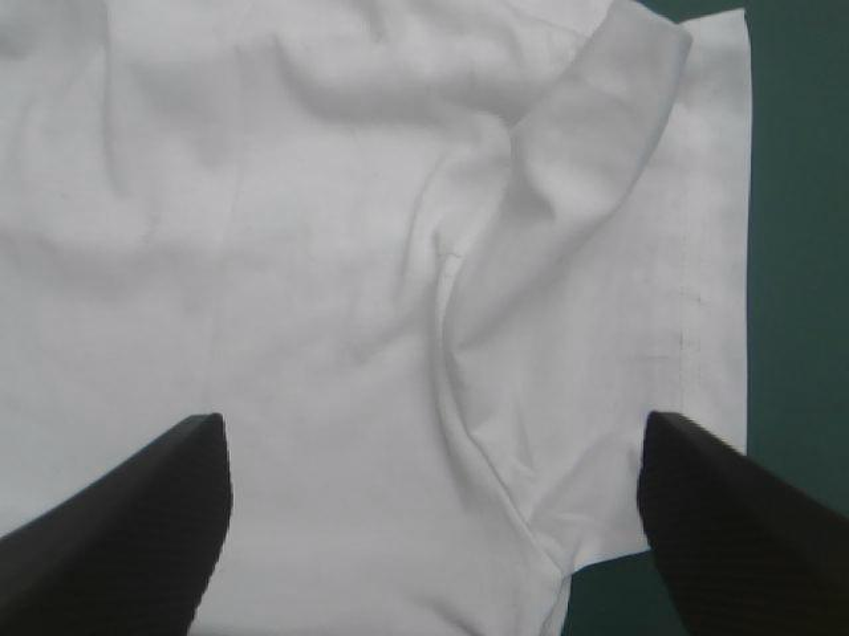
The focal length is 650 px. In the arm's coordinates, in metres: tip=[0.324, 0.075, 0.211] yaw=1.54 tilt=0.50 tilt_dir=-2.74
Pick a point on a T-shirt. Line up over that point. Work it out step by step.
T-shirt: at (426, 239)
Going straight down, the gripper lands at: (501, 401)
Offset right in the image ≈ -0.030 m
Offset up in the image ≈ 0.063 m
Image right, in the arm's axes = (cos(yaw), sin(yaw)) = (cos(1.54), sin(1.54)) = (0.031, 1.000)
Image up, in the arm's axes = (-sin(yaw), cos(yaw)) = (-1.000, 0.031)
Move = offset right × image right + offset up × image up = -0.030 × (0.031, 1.000) + 0.063 × (-1.000, 0.031) = (-0.064, -0.028) m
New position = tip + move = (0.324, 0.075) + (-0.064, -0.028) = (0.260, 0.047) m
Length of the move = √((-0.064)² + (-0.028)²) = 0.070 m
Lined up before moving (within 0.02 m)? 0.070 ≥ 0.02, so no
